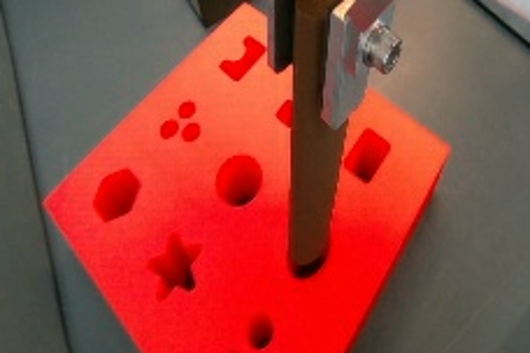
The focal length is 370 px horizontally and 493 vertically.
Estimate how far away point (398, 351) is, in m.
0.269
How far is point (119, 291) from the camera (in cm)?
24.7
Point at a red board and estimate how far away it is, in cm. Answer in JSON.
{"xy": [177, 217], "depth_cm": 27.1}
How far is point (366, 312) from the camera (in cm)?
23.9
